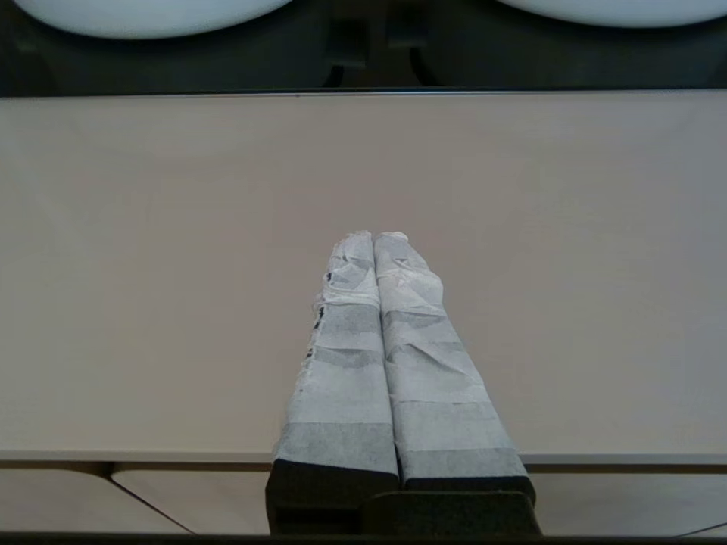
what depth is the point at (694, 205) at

about 0.336 metres

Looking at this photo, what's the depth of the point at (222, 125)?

about 0.362 metres

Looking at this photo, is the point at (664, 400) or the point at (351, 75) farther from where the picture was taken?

the point at (351, 75)

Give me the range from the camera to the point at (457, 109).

about 0.386 metres

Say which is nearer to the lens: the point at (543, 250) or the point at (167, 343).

the point at (167, 343)

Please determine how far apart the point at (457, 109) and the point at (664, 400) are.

about 0.244 metres

